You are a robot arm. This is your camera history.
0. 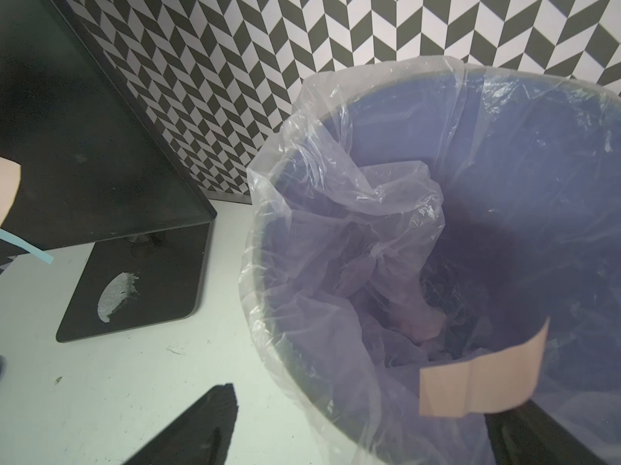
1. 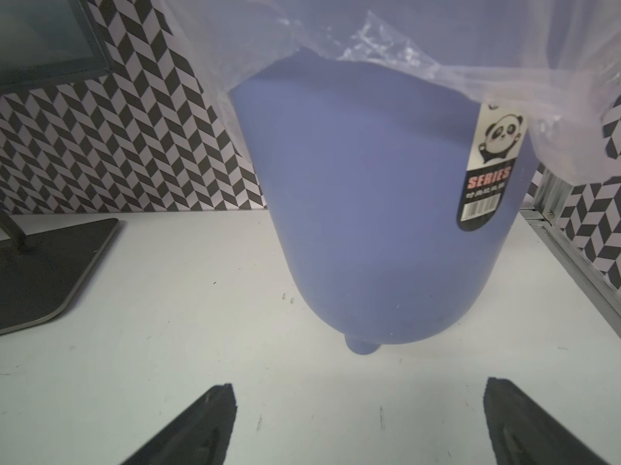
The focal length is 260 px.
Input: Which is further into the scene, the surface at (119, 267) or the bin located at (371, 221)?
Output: The surface at (119, 267) is further away.
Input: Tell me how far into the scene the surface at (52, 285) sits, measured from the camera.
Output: About 36.0 cm.
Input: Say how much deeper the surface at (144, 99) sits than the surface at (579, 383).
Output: 25.6 cm.
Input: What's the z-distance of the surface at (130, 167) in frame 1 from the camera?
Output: The surface at (130, 167) in frame 1 sits about 50.6 cm away.
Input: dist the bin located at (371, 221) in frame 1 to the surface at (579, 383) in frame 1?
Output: About 23.5 cm.
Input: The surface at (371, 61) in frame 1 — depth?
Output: Looks like 8.1 cm.
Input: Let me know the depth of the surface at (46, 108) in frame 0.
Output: Roughly 20.5 cm.
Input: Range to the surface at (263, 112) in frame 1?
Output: Somewhere near 11.3 cm.
